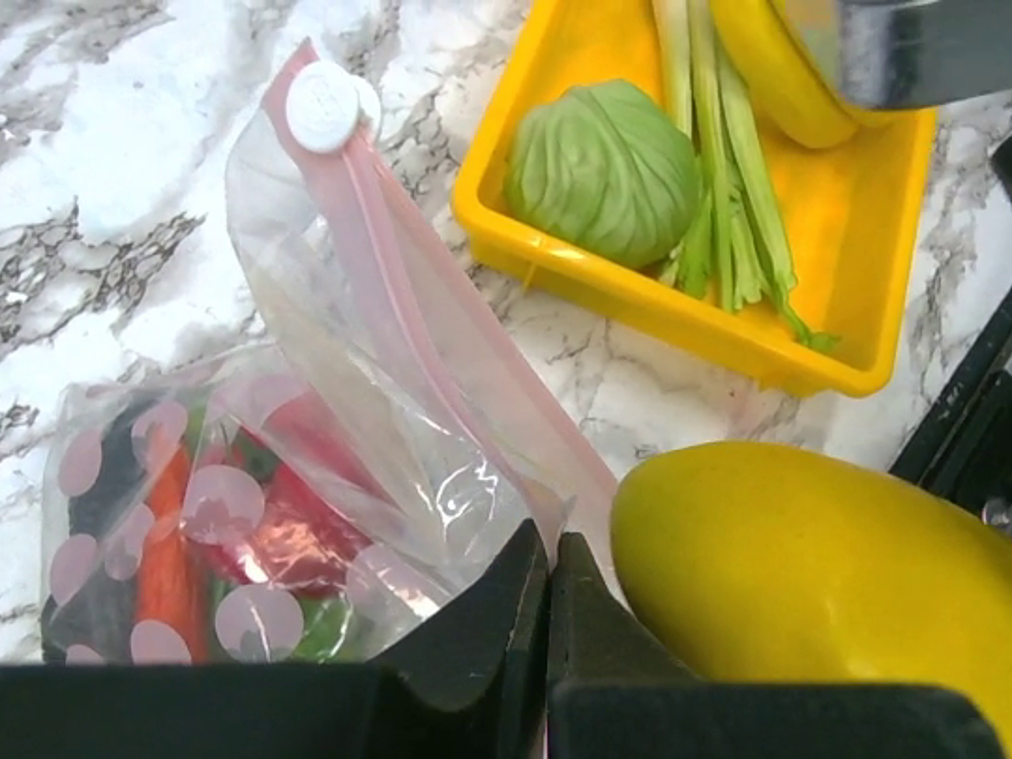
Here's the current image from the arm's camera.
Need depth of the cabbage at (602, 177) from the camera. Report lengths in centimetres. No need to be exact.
34 cm.

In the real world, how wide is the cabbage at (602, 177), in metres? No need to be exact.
0.10 m.

